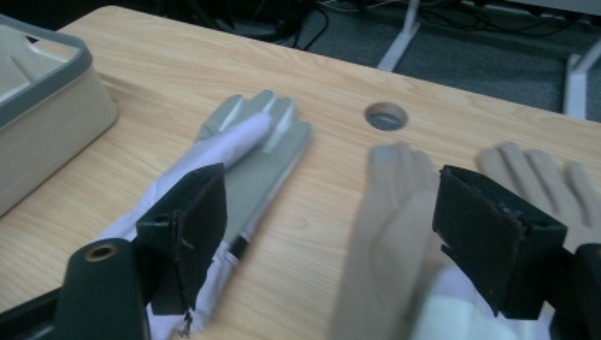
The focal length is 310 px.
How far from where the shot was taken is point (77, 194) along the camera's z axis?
301 mm

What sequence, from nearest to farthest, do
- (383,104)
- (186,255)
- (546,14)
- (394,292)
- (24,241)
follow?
1. (186,255)
2. (394,292)
3. (24,241)
4. (383,104)
5. (546,14)

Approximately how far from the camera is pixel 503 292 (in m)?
0.070

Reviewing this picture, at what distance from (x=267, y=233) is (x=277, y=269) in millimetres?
35

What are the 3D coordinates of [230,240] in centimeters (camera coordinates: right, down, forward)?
(-5.4, 5.5, 24.0)

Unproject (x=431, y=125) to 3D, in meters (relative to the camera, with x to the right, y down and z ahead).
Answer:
(0.148, -0.050, 0.346)

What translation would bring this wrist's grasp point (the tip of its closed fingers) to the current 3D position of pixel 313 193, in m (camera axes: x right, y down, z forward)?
(0.005, 0.016, 0.183)

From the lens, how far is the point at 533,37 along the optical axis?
1.523 metres

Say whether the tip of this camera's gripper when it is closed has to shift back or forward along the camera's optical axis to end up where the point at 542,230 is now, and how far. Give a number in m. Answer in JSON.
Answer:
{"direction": "back", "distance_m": 0.050}

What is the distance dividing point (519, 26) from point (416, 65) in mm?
692

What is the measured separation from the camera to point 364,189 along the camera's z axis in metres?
0.296

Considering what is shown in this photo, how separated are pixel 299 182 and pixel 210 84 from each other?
198mm

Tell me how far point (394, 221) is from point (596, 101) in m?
1.489

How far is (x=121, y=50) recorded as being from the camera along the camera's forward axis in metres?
0.460

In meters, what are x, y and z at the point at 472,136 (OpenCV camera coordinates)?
(0.187, -0.036, 0.333)

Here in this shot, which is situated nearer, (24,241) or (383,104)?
(24,241)

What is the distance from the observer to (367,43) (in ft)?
5.109

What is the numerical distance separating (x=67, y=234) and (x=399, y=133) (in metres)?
0.339

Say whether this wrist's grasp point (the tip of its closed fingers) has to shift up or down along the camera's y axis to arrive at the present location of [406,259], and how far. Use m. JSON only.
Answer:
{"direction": "down", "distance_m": 0.062}

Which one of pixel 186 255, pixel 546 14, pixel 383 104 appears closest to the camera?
pixel 186 255

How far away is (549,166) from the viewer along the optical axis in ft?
0.940

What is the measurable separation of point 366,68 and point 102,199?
34.5 cm

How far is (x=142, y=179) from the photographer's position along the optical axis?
1.020 feet

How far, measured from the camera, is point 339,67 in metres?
0.418

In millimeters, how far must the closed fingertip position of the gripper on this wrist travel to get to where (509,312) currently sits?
63

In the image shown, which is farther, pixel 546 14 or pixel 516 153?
pixel 546 14

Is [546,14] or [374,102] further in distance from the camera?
[546,14]
